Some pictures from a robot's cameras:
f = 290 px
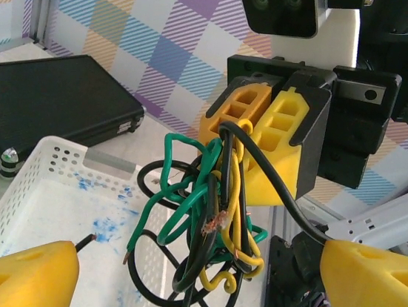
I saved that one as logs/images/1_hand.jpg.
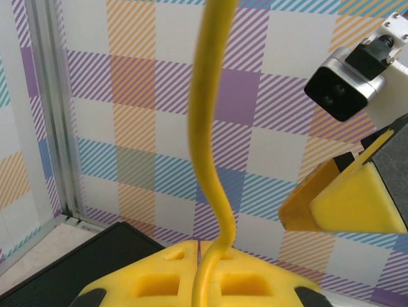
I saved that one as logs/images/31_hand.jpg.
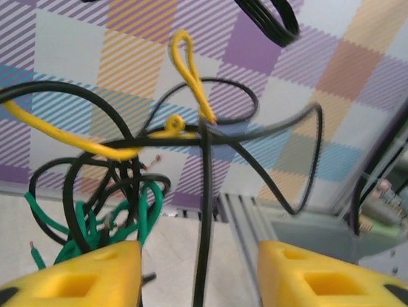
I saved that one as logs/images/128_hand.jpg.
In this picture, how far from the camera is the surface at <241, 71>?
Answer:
The depth is 463 millimetres.
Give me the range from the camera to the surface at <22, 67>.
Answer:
Depth: 401 millimetres.
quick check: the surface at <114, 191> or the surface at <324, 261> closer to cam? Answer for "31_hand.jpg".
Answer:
The surface at <324, 261>, it seems.
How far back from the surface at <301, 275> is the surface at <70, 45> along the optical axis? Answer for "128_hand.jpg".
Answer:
Depth difference is 326 millimetres.
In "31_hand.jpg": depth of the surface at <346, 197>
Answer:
Roughly 142 millimetres.
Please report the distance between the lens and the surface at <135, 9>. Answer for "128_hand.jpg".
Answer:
Roughly 386 millimetres from the viewpoint.
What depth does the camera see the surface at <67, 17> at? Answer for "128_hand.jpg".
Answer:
Around 377 millimetres.
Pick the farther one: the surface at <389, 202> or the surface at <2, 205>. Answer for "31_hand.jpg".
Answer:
I think the surface at <2, 205>.
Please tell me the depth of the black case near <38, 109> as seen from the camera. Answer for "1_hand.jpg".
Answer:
Approximately 475 millimetres.
